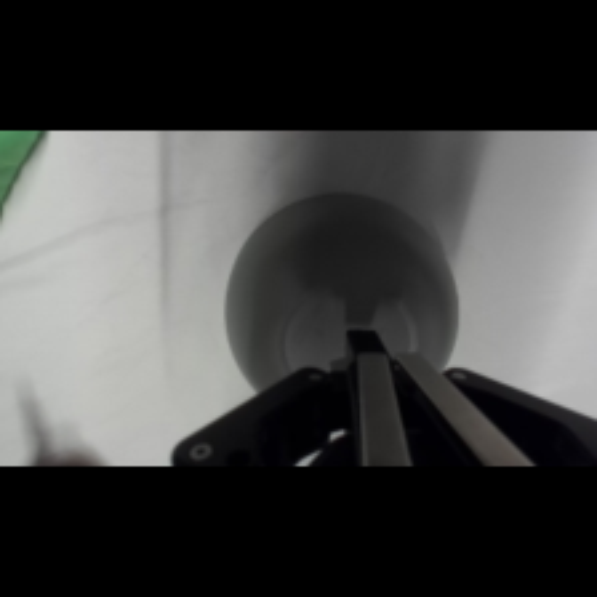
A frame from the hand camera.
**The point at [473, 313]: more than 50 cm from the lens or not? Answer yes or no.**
no

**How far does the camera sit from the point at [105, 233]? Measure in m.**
Somewhere near 0.236 m.

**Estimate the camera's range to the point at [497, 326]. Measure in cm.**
About 25.5 cm.

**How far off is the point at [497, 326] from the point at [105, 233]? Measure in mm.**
Roughly 307 mm in a straight line.

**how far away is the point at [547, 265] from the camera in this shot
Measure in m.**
Close to 0.241 m.

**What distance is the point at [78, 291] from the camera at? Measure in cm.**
Its depth is about 24.9 cm.

